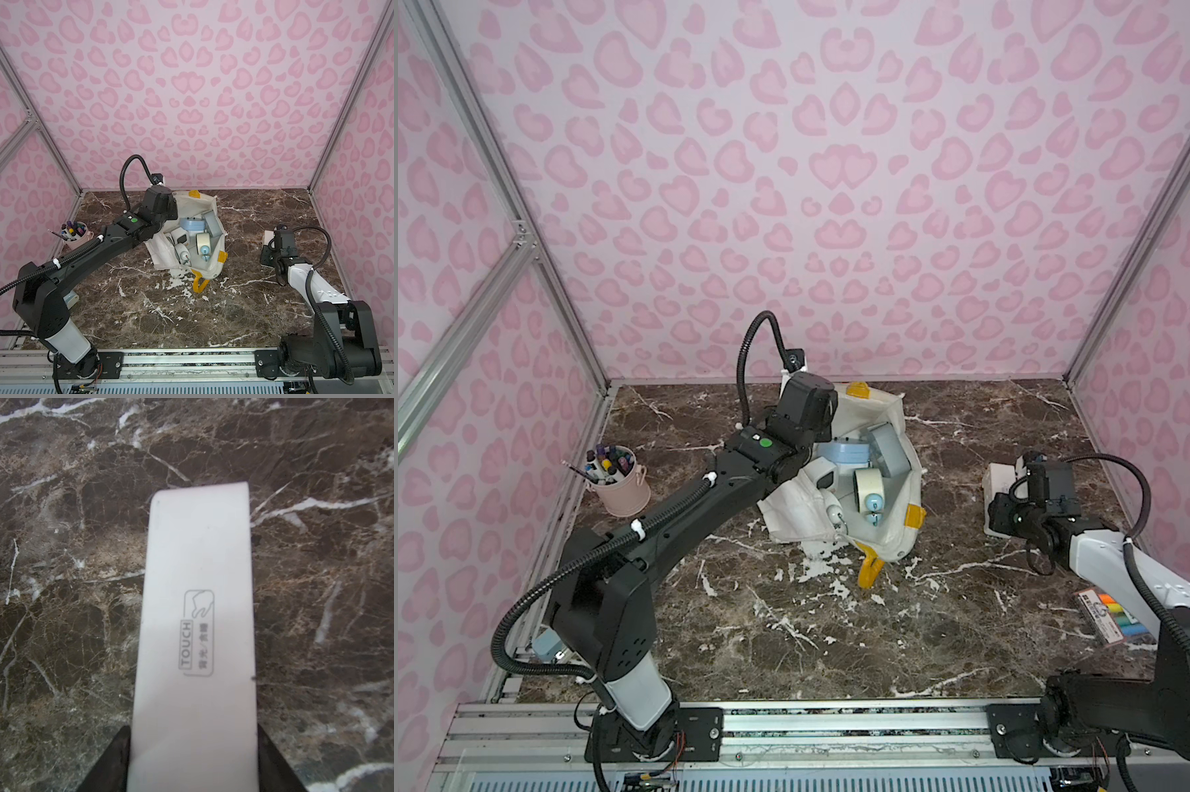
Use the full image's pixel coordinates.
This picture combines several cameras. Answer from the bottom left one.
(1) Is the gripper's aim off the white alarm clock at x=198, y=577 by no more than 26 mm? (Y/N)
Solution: N
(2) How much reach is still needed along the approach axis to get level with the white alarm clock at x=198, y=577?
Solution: 26 mm
